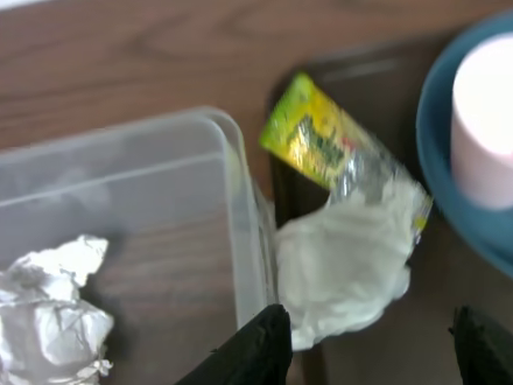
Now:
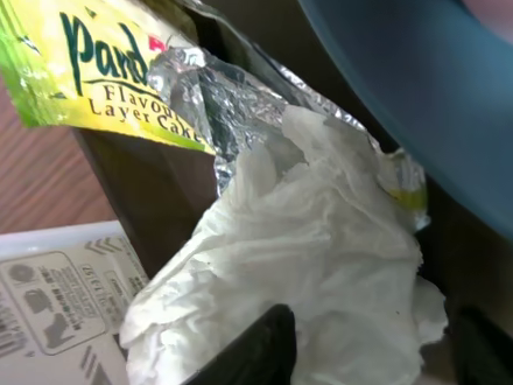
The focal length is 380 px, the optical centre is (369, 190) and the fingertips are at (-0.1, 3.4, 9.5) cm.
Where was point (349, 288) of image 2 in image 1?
[380, 256]
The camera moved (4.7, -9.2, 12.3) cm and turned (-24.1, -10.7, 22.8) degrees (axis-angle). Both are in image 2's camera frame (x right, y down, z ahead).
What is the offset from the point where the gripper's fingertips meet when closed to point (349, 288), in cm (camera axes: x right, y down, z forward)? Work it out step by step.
Same point in image 1: (380, 256)
Lens distortion: small
Corrected for the turn = (380, 256) rotated by (24.1, 10.7, -22.8) degrees = (446, 72)
Shift in y = 72 − 288 = -216 px
Pixels from centre = 72 − 190 = -118 px
Depth = (focal length × move down − pixels from centre × move ahead) / shift = (380 × (-9.2) − (-118) × 12.3) / (-216) = (-3496 − (-1451.4)) / (-216) = -2044.6 / (-216) = 9.5 cm
Right of the camera = (x − centre x) × depth / focal length = (349 − 369) × 9.5 / 380 = -0.5 cm
Down from the camera = (y − centre y) × depth / focal length = (288 − 190) × 9.5 / 380 = 2.5 cm
Offset = (right, down, depth) − fingertips = (-0.5, 2.5, 9.5) − (-0.1, 3.4, 9.5) = (-0.4, -0.9, 0.0) cm
Between the fingers? yes
